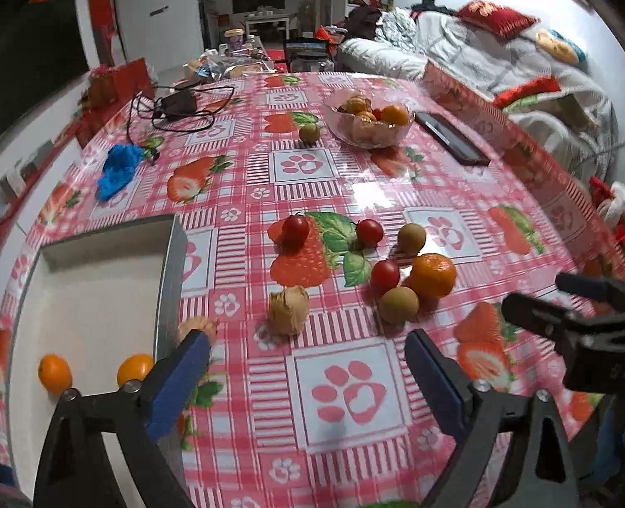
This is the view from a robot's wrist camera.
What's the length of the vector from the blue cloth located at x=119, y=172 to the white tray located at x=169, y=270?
23.6 cm.
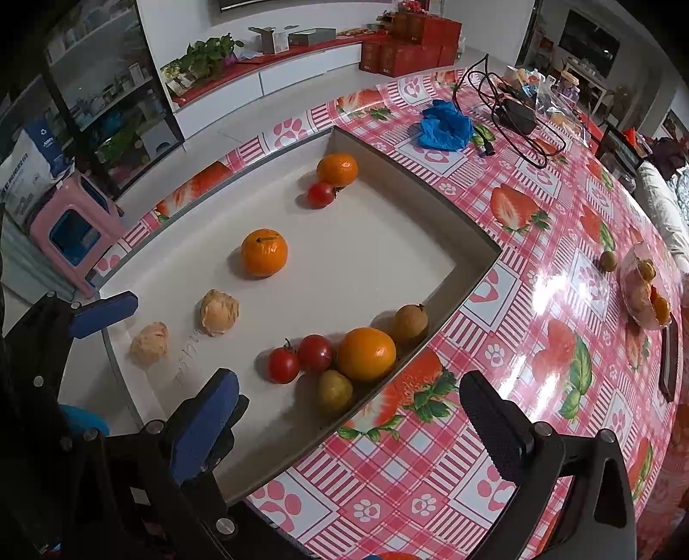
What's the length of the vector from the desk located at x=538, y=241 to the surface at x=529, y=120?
26.9 cm.
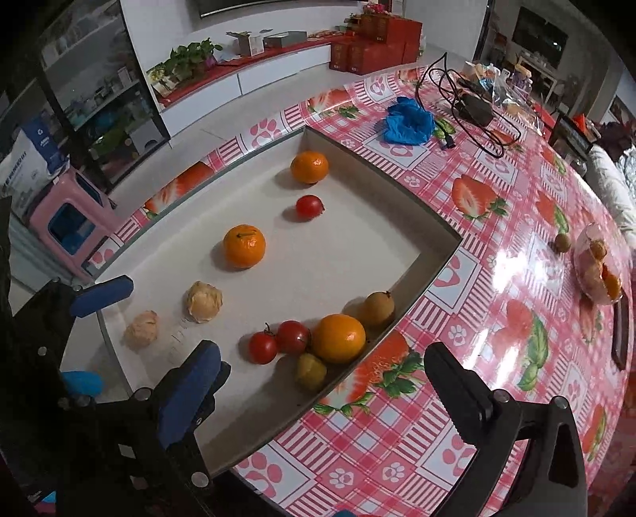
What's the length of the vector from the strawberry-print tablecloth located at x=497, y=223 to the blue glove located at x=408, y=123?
18.8 cm.
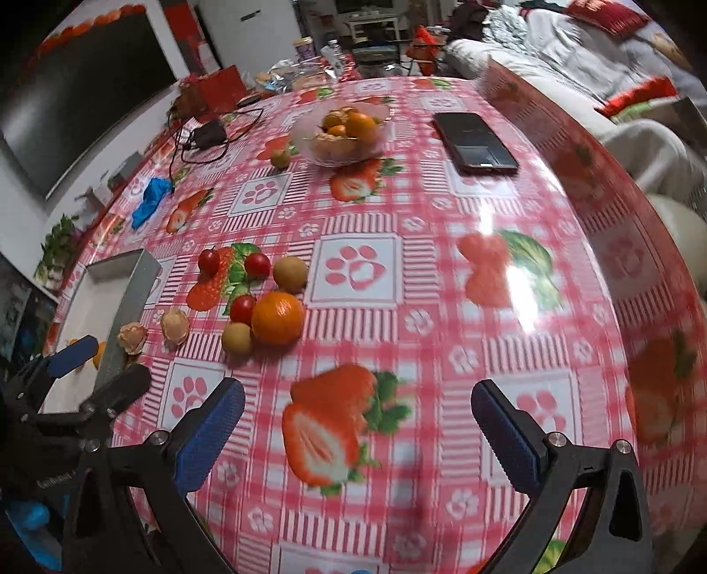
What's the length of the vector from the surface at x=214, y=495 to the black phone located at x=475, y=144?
42.9 cm.
